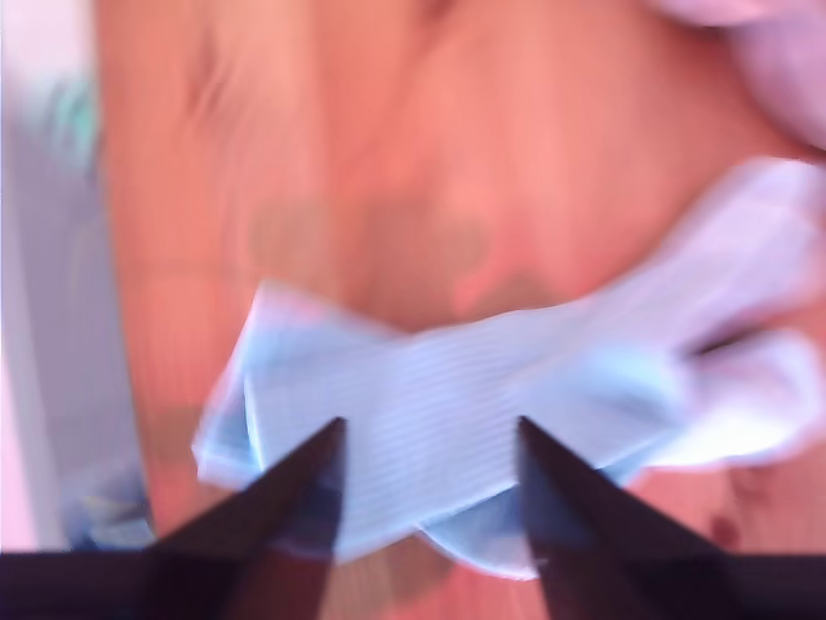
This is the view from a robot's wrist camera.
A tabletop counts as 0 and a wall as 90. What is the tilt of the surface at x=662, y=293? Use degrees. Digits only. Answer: 63
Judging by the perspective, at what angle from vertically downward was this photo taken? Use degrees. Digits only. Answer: 3
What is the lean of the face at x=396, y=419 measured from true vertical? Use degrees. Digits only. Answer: 73
